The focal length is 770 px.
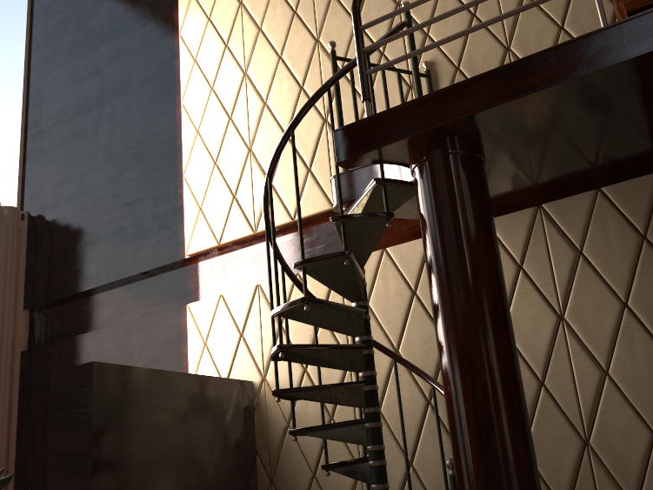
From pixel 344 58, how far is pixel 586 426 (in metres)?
2.24

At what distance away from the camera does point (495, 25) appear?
4306mm

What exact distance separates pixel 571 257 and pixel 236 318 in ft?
6.92

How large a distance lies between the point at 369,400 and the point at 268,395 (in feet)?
3.87

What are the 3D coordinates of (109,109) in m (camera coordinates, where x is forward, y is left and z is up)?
(6.10, 1.72, 1.08)

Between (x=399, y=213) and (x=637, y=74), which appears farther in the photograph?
(x=399, y=213)

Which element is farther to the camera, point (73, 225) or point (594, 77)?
point (73, 225)

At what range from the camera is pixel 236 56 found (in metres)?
5.40

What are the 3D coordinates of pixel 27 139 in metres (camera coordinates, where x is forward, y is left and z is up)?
(6.63, 2.58, 0.91)

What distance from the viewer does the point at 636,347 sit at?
3.52 metres

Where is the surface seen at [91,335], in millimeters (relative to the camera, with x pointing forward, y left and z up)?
(5609, 1702, -655)

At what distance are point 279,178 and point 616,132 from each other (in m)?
2.22

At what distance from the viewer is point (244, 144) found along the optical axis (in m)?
5.16

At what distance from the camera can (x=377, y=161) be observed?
3393 millimetres

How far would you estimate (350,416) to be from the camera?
4.26 metres

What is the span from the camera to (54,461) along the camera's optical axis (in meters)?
3.69

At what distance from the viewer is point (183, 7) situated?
5.83 m

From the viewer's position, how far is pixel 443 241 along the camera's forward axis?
312 centimetres

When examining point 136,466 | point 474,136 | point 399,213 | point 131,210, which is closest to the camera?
point 474,136

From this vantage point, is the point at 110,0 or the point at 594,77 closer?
the point at 594,77

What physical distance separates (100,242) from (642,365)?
392cm

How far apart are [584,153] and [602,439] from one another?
4.25 feet

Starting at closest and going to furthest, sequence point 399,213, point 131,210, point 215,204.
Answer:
point 399,213, point 215,204, point 131,210
